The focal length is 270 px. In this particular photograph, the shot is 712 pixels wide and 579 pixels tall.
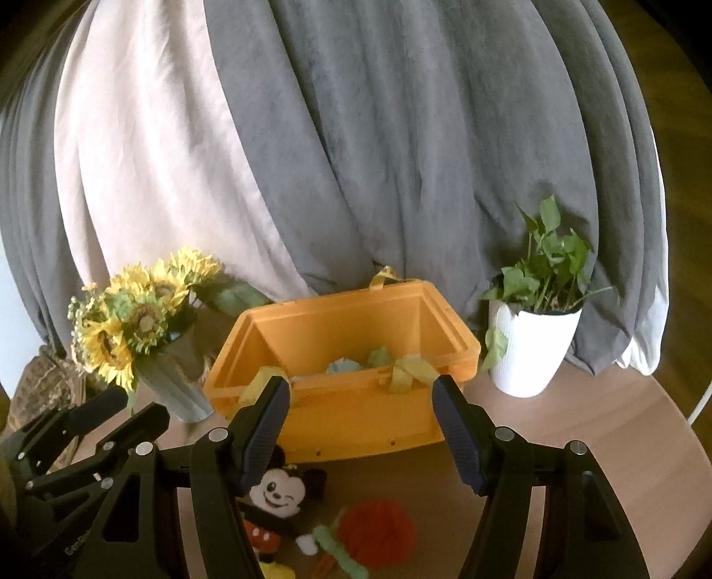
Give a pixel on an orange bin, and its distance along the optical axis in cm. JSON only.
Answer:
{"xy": [356, 414], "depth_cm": 27.5}

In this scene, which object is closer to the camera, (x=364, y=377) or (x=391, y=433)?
(x=364, y=377)

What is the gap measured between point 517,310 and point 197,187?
1.501 ft

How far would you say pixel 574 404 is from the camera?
299 millimetres

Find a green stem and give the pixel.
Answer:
(336,548)

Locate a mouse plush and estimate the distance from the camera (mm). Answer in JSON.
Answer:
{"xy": [276, 499], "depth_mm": 219}

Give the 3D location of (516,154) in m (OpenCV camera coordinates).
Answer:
(0.220, -0.214, 0.296)

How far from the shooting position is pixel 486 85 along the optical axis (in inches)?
10.57

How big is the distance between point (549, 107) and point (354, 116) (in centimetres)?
26.7

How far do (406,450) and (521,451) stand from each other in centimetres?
27.9

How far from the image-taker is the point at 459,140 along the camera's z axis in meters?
0.282

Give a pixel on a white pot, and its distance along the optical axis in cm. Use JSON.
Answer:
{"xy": [530, 348], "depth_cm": 28.9}

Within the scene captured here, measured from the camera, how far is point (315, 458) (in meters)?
0.296

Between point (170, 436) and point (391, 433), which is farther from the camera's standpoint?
point (170, 436)

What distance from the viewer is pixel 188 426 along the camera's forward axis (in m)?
0.365

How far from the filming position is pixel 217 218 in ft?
1.171

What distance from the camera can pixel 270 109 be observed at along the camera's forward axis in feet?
0.929

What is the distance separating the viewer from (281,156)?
32.1cm

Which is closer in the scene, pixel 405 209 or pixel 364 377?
pixel 364 377

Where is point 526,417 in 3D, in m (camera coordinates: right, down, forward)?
(0.231, 0.154, 0.309)

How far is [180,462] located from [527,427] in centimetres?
38.3
